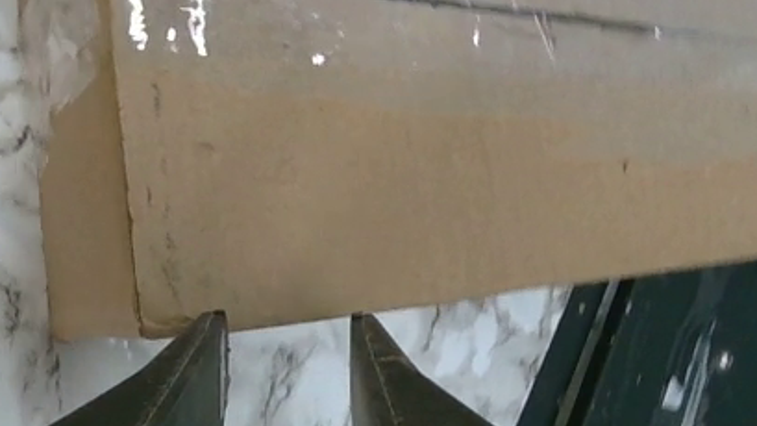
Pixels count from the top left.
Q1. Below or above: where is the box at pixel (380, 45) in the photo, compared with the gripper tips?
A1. Above.

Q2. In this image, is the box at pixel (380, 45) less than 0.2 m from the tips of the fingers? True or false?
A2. True.

